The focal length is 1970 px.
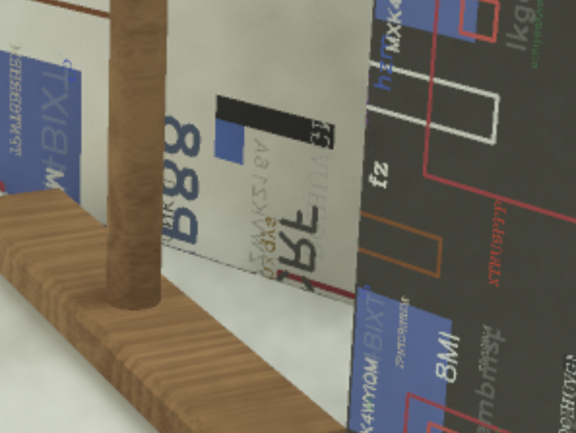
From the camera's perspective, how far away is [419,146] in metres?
0.331

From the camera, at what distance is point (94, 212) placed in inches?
21.43

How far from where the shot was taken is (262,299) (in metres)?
0.501

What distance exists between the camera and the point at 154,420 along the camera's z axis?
42.7 centimetres

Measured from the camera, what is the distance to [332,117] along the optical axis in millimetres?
487
